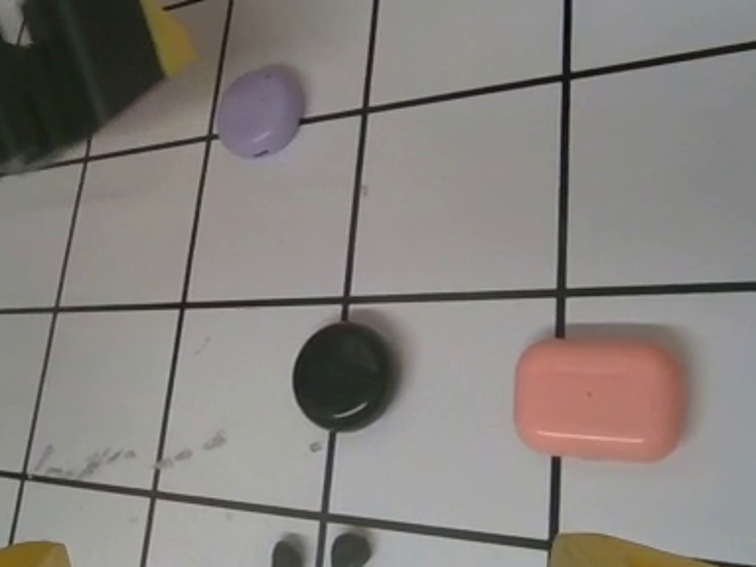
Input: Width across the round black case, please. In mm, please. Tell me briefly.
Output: I'd say 49 millimeters.
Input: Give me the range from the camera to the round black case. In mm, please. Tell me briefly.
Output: 342 millimeters or so.
